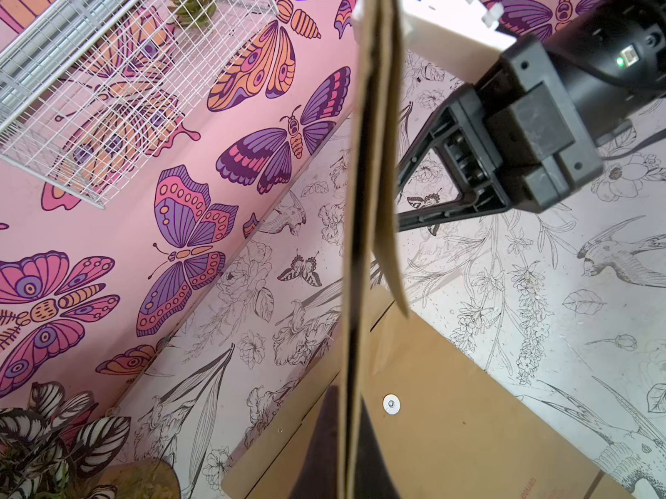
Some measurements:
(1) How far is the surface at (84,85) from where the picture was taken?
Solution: 35.7 cm
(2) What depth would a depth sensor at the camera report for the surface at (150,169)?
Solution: 45.4 cm
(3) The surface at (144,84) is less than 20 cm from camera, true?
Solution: No
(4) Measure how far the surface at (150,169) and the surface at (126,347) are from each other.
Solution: 33.8 cm
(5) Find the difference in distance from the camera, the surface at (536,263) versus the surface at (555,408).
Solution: 6.6 cm
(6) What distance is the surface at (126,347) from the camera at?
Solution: 56.9 cm
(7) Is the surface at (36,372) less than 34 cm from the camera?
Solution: No
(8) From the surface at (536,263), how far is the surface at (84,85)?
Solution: 65.6 cm
